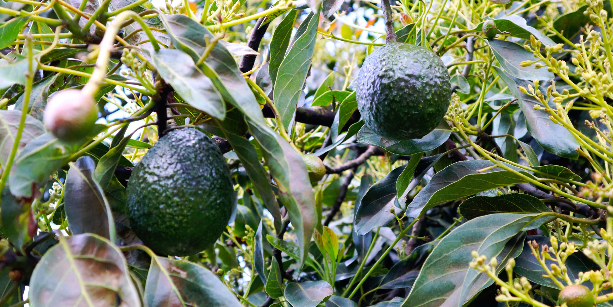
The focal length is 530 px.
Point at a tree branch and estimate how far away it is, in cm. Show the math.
Position in the image: (253, 45)
Endpoints: (243, 73), (263, 17)
Size in pixels = sqrt((263 - 243)^2 + (73 - 17)^2) = 59 px
Physical size: about 6.2 cm
Distance from the camera = focal length * physical size / size in pixels = 530 * 6.2 / 59 = 55.7 cm
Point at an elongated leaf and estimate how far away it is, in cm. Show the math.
Position in the image: (258, 126)
Endpoints: (179, 14), (315, 222)
Size in pixels = sqrt((315 - 179)^2 + (222 - 14)^2) = 249 px
Physical size: about 16.3 cm
Distance from the camera = focal length * physical size / size in pixels = 530 * 16.3 / 249 = 34.7 cm
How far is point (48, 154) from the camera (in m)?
0.326
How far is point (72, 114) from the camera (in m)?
0.279
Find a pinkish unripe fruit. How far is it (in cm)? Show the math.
Position in the image: (70, 114)
Endpoints: (45, 126), (95, 103)
Size in pixels = sqrt((95 - 45)^2 + (126 - 103)^2) = 55 px
Physical size: about 2.9 cm
Distance from the camera = focal length * physical size / size in pixels = 530 * 2.9 / 55 = 27.9 cm
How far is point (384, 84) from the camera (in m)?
0.427
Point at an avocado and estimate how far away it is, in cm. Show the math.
Position in the image: (181, 194)
Endpoints: (170, 253), (192, 129)
Size in pixels = sqrt((192 - 170)^2 + (253 - 129)^2) = 126 px
Physical size: about 8.8 cm
Distance from the camera = focal length * physical size / size in pixels = 530 * 8.8 / 126 = 37.0 cm
